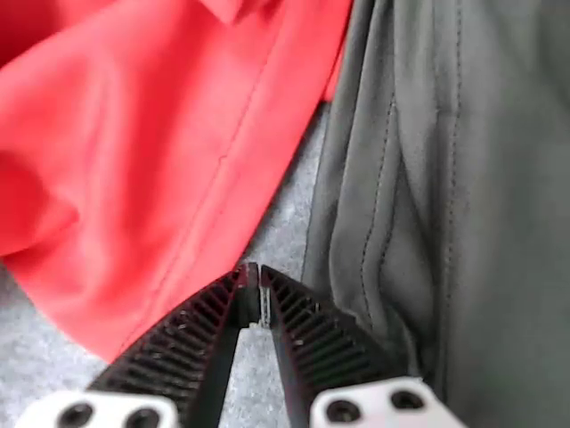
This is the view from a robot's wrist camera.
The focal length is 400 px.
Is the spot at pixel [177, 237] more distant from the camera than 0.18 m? No
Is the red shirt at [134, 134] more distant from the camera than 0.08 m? Yes
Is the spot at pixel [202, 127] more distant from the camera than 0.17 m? No
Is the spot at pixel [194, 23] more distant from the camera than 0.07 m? Yes
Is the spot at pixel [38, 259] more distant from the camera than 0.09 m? Yes
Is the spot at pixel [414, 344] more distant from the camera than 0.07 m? Yes
